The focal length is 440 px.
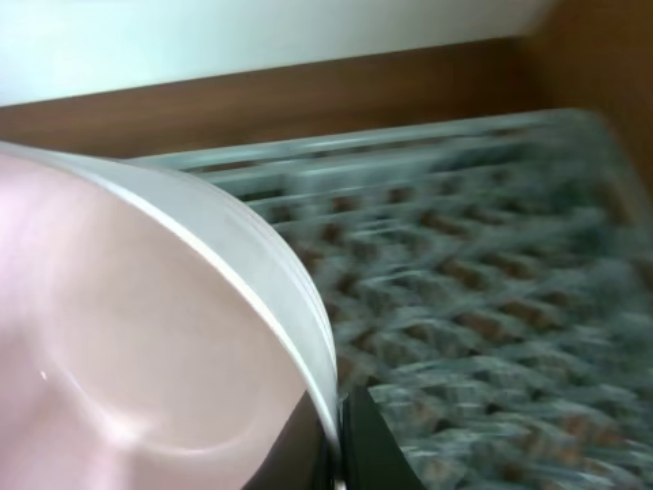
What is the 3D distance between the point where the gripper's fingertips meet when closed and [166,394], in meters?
0.069

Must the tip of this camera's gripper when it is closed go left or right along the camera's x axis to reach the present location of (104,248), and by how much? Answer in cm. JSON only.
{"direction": "left", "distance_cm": 6.5}

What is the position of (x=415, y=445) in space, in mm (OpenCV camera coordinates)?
(80, 180, 394)

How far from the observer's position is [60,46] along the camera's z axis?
0.411 m

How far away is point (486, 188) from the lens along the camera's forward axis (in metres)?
0.473

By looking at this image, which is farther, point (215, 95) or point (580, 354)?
point (215, 95)

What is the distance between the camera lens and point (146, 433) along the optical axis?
13.9cm

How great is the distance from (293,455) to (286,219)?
1.277 feet

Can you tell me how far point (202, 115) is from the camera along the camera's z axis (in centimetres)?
48.8

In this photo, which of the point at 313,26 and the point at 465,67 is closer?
the point at 313,26

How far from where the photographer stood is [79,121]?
0.459 meters

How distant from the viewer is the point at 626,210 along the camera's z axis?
451mm

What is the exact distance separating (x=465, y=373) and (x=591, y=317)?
0.144 meters

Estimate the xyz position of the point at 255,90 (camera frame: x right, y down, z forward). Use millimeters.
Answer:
(-83, -179, 512)

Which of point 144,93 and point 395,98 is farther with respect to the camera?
point 395,98

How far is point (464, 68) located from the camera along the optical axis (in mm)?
582

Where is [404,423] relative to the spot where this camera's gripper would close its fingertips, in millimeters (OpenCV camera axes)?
(71, 128, 305)

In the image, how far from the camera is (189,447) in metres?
0.139

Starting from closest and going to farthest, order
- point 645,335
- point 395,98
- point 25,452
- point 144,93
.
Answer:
point 25,452, point 645,335, point 144,93, point 395,98

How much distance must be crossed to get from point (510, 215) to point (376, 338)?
0.197m

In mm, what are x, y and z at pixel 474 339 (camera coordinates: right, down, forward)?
(143, 92, 428)

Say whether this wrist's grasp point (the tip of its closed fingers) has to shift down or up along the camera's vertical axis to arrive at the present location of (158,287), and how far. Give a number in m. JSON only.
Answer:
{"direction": "up", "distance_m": 0.022}

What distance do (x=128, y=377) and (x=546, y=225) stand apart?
1.451ft

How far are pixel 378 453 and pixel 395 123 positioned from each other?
0.501 meters

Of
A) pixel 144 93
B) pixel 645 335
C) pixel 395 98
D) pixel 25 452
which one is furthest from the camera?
pixel 395 98

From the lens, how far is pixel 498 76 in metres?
0.587

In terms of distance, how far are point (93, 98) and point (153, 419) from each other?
439mm
